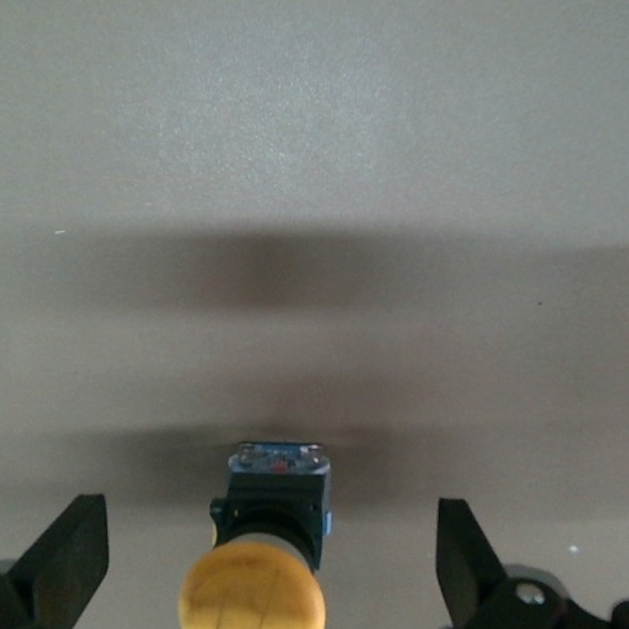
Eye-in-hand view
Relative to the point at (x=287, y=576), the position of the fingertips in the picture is higher.
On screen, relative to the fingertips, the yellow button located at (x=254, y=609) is lower.
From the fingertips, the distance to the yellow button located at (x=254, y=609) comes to 2.8 centimeters.
